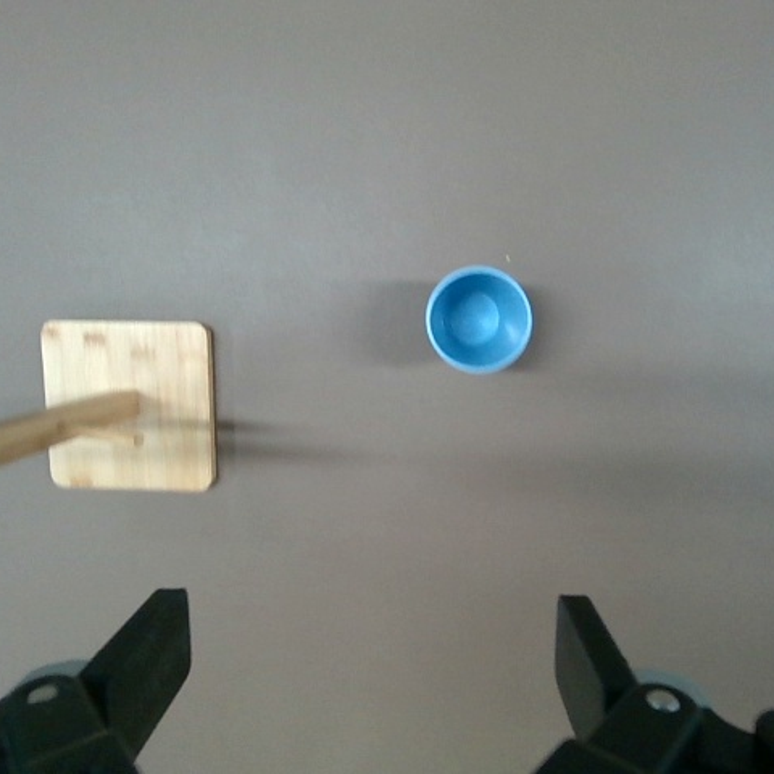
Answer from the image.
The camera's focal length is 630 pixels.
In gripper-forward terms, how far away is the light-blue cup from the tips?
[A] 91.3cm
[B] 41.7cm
[B]
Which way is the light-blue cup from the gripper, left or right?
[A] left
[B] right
[B]
